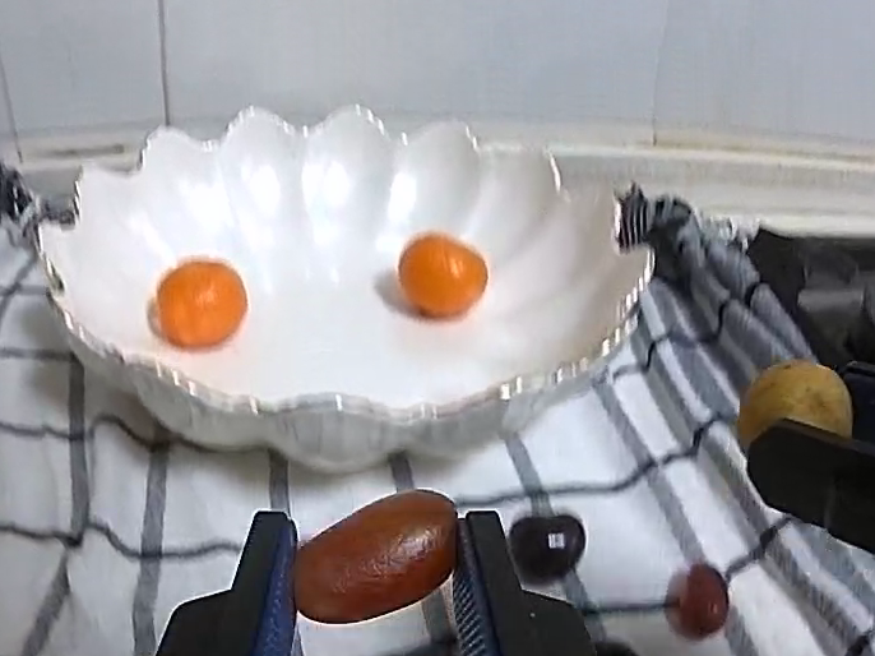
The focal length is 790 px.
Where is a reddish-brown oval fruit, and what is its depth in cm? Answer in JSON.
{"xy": [385, 558], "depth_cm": 11.8}
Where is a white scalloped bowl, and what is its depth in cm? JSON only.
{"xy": [365, 356], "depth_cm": 37.7}
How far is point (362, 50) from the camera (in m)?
0.48
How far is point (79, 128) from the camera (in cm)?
47.5
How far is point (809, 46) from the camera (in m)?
0.51
